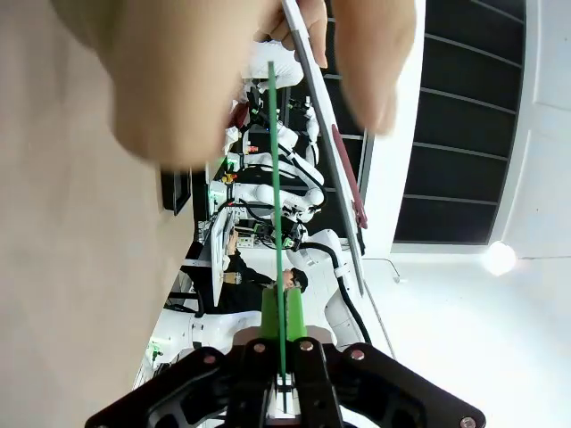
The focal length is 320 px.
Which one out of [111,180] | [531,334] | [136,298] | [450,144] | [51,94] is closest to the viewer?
[51,94]

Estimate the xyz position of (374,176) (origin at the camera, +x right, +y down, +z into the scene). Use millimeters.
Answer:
(1333, -627, 4697)

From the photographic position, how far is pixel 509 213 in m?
4.963

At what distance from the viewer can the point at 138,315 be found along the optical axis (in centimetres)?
52.2

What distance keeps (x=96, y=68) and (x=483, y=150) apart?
19.223 feet

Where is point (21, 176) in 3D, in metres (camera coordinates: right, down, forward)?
(-0.236, -0.038, 0.220)

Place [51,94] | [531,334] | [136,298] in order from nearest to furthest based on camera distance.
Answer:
[51,94], [136,298], [531,334]

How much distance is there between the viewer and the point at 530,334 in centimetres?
360.1

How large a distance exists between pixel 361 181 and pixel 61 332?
15.831 ft

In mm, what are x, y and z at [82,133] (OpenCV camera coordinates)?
(-240, -101, 322)

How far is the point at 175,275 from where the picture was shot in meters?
0.776

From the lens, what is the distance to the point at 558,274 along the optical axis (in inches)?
148.58

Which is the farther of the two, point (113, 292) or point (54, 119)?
point (113, 292)

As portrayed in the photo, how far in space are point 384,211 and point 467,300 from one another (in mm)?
1961

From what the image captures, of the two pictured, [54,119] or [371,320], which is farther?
[371,320]

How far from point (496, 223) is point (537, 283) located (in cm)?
153.1

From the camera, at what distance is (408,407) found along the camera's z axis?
0.271ft

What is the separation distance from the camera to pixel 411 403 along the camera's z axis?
82mm

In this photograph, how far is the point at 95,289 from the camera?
1.221 ft

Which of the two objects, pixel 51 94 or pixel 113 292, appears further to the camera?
pixel 113 292

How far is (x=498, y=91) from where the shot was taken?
4316 mm

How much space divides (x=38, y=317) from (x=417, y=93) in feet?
15.895

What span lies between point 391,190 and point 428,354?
249.3 centimetres
